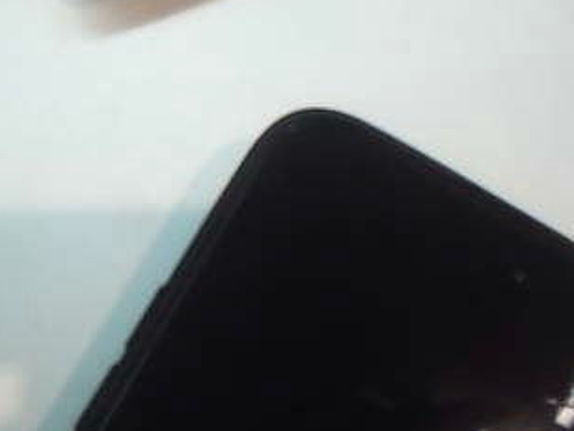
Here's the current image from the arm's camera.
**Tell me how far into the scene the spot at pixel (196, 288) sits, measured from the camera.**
0.123 m

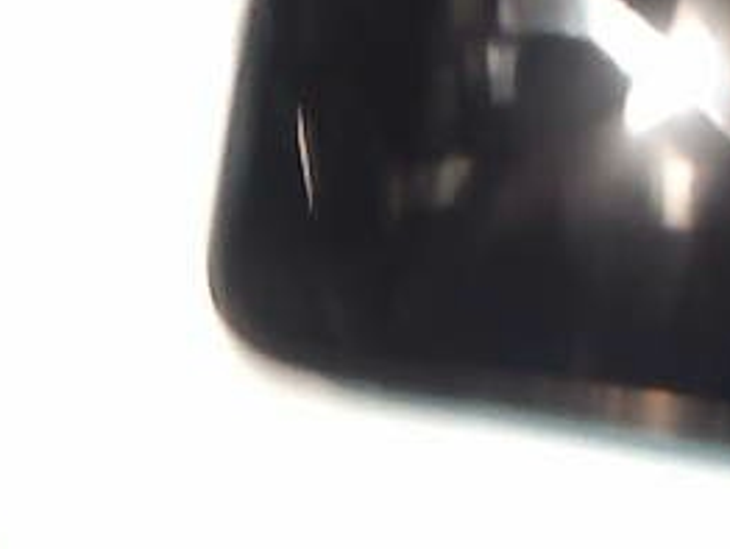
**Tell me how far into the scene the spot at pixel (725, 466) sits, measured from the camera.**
0.107 m

